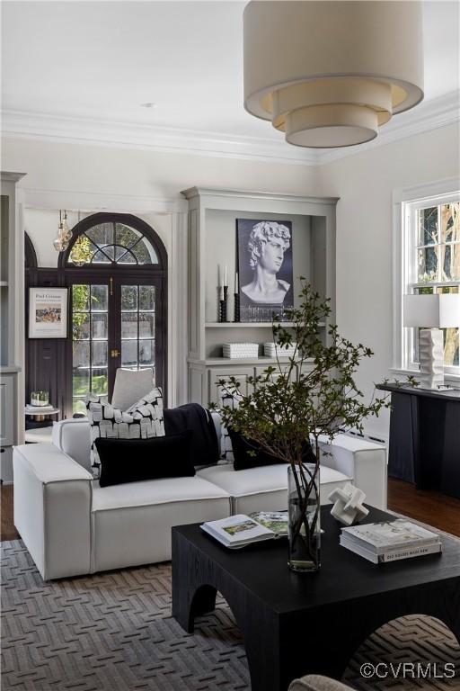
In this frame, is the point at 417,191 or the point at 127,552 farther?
the point at 417,191

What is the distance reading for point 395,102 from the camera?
2.60 metres

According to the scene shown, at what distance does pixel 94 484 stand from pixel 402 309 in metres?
3.17

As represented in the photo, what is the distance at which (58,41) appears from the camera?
4.28 meters

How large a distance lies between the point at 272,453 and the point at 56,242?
5272mm

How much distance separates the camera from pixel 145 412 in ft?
13.0

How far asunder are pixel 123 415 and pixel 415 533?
1.80 m

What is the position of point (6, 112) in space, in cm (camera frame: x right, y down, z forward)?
(-175, -182, 562)

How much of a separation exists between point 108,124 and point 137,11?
219cm

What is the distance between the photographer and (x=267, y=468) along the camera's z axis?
406cm

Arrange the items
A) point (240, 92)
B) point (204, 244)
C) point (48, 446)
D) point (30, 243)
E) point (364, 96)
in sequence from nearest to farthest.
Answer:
point (364, 96)
point (48, 446)
point (240, 92)
point (204, 244)
point (30, 243)

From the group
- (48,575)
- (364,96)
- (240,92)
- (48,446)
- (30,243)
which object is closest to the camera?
(364,96)

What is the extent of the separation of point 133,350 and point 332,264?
2.85 m

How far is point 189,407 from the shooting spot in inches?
170

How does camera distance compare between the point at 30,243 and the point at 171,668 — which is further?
the point at 30,243

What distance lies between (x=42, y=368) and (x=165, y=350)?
1446 millimetres

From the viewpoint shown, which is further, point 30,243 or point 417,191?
point 30,243

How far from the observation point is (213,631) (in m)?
2.83

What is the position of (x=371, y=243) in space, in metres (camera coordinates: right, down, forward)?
(1.23, -0.89, 6.21)

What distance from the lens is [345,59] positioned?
222 centimetres

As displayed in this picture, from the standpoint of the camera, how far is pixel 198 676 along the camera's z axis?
8.16 feet

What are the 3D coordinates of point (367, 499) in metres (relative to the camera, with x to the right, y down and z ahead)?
(0.77, 0.86, 4.01)

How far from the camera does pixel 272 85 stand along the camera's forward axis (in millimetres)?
2350
